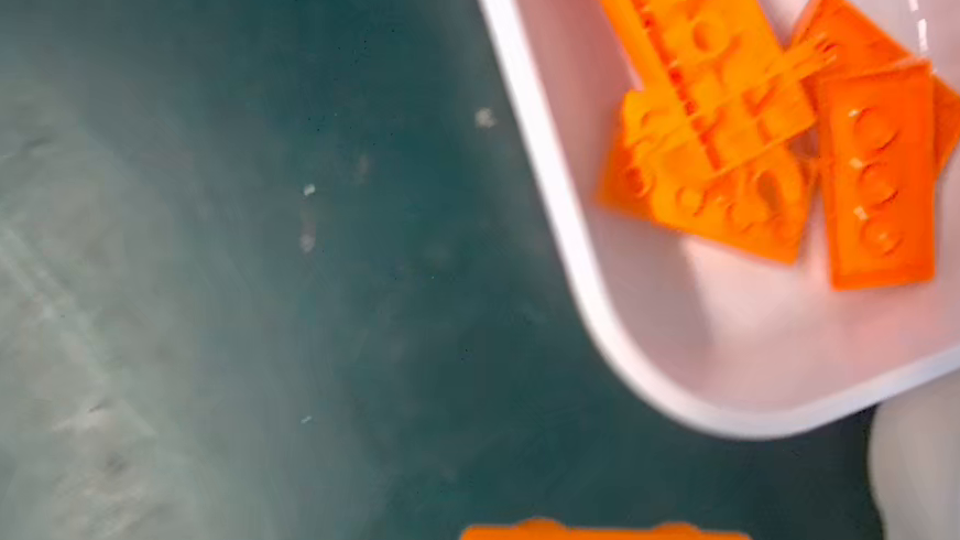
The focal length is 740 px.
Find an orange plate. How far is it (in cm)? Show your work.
Location: (877, 108)
Endpoints: (822, 180), (933, 172)
Apparent size = √((933 − 822)² + (180 − 172)²) = 111 px
True size ≈ 3.6 cm
Distance from the camera = focal length × true size / apparent size = 740 × 3.6 / 111 = 24.0 cm
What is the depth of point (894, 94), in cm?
22.9
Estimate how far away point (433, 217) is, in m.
0.23
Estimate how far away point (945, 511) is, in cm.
20.6
